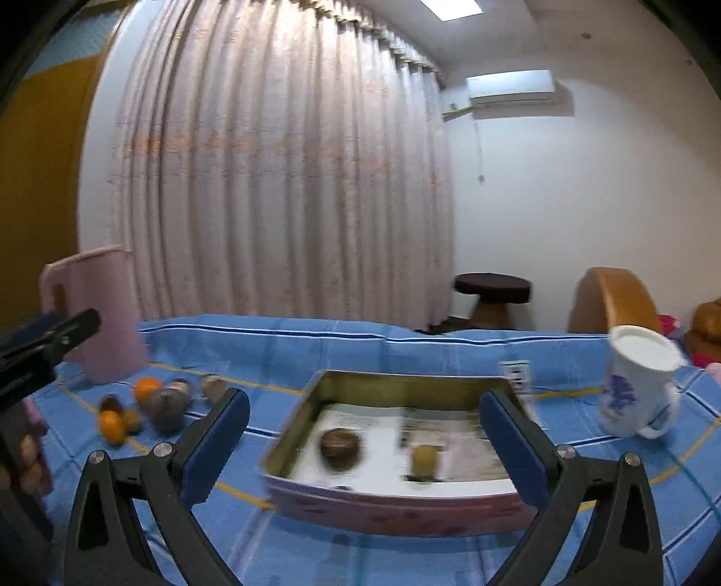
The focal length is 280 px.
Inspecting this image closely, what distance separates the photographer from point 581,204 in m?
1.60

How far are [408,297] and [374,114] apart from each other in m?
1.34

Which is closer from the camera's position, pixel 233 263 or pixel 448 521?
pixel 448 521

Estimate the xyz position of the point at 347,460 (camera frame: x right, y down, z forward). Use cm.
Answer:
(-1.3, 12.3, 20.3)

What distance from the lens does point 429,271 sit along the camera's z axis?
7.155ft

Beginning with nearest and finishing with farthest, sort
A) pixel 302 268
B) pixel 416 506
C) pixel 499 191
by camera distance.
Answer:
pixel 416 506 → pixel 302 268 → pixel 499 191

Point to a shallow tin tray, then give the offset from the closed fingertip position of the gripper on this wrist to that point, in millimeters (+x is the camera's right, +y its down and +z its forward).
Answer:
(289,433), offset (-61, 63, 74)

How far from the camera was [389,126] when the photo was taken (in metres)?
1.58

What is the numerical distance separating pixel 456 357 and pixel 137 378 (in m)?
0.47

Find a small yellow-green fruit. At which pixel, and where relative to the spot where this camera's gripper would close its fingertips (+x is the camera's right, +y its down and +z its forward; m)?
[425, 458], offset (0.047, 0.078, 0.060)

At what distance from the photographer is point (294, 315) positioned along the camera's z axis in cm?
135.6

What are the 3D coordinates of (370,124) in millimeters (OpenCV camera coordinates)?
(42, -1164, 1455)

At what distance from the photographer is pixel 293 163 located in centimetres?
117.9

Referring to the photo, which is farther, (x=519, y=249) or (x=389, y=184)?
(x=519, y=249)

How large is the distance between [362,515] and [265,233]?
4.049 ft

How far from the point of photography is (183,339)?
389mm

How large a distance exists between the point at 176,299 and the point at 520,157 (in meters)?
2.59

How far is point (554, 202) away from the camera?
1.75 m

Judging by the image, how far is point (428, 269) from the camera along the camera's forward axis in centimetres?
216.6

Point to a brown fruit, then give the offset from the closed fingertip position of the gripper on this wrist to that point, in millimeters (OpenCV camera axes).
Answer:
(339, 444), offset (-21, 74, 79)
